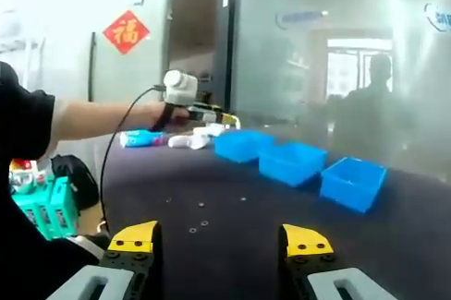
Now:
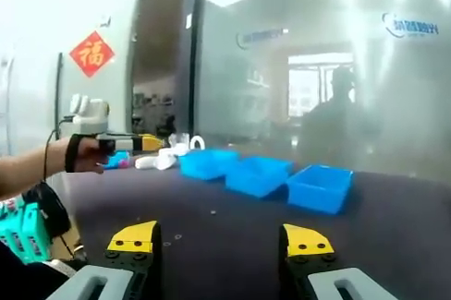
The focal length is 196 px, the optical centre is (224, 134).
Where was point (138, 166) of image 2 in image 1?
[171, 145]
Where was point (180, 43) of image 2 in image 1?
[217, 22]
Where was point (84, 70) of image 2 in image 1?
[119, 48]
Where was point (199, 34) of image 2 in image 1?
[236, 13]
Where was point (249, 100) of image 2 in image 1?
[288, 81]
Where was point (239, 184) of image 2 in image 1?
[273, 170]
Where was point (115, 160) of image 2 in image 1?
[150, 137]
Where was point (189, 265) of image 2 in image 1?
[213, 254]
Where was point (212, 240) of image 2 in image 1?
[238, 229]
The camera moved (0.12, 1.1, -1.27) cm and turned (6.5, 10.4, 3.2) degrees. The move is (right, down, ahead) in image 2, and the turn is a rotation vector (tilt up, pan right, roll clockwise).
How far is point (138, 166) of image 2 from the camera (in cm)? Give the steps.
Match in image 1: (171, 145)
Lens distortion: too large to triangulate
Estimated depth ≈ 57.6 cm
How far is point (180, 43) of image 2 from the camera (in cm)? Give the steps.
Match in image 1: (217, 22)
Lens distortion: too large to triangulate
Estimated depth ≈ 107.0 cm
